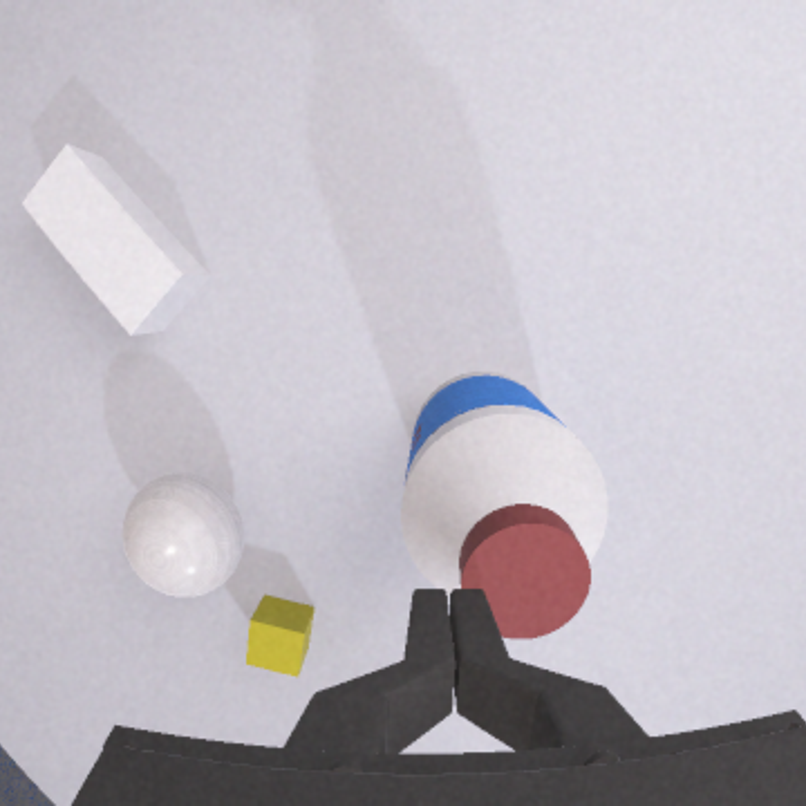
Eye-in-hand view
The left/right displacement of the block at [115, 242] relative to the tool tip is 5.2 inches left.
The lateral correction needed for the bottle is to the right.
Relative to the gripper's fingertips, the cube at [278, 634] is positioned 2.8 inches left, 3.4 inches down and 4.7 inches forward.
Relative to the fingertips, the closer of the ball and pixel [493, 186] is the ball.
